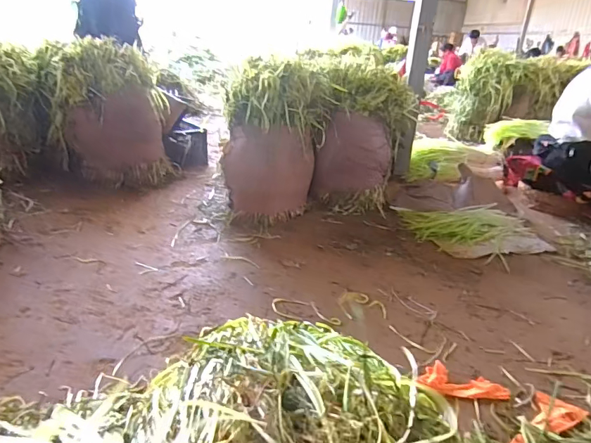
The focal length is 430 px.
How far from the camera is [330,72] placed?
202.4 cm

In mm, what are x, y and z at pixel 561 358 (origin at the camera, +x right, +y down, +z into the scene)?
(795, 412, 1276)

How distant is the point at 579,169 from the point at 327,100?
4.354 ft

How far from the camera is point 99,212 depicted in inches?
82.00

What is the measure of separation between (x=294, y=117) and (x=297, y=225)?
501 millimetres

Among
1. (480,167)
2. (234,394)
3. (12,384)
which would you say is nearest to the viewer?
(234,394)

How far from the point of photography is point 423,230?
6.580 ft

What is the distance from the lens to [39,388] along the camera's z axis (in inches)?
42.51

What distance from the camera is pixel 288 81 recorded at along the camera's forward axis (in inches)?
69.27

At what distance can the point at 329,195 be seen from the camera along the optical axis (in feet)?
7.105

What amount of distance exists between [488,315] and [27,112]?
2345mm

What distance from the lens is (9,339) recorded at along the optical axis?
3.949 feet

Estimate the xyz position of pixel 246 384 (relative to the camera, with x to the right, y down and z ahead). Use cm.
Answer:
(-6.5, 21.8, 56.9)

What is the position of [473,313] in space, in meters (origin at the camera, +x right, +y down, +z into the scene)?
(0.598, 0.309, 1.436)

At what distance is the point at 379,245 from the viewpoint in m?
1.895

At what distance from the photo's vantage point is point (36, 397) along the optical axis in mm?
1060

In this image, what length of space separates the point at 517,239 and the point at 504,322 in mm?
689

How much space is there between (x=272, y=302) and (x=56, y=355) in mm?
648

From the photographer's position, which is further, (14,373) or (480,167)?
(480,167)

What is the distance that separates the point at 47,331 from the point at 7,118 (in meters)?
1.408

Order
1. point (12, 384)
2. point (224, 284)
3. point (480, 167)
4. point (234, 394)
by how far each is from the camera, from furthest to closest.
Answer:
point (480, 167)
point (224, 284)
point (12, 384)
point (234, 394)

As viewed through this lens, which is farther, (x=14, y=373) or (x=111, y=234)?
(x=111, y=234)

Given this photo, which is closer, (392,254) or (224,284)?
(224,284)
